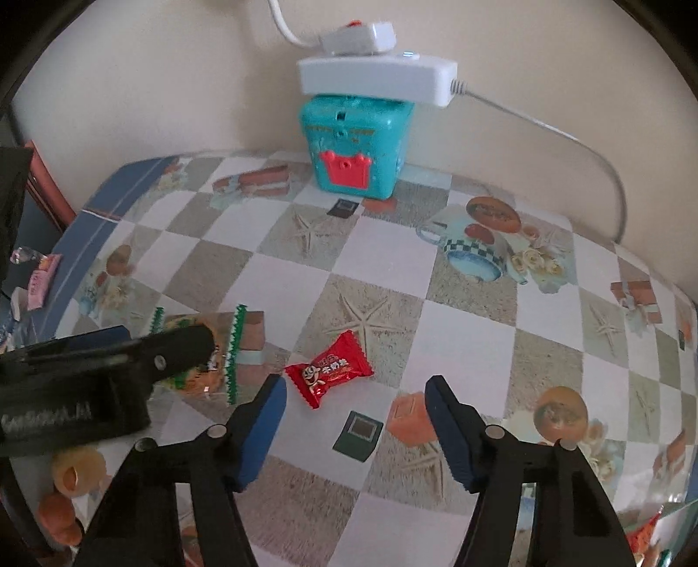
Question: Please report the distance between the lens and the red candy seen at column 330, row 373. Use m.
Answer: Around 0.136 m.

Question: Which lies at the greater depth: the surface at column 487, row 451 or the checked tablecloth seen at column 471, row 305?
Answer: The checked tablecloth seen at column 471, row 305.

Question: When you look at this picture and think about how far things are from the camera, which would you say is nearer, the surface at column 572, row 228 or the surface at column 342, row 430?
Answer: The surface at column 342, row 430.

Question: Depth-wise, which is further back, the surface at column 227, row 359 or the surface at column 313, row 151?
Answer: The surface at column 313, row 151.

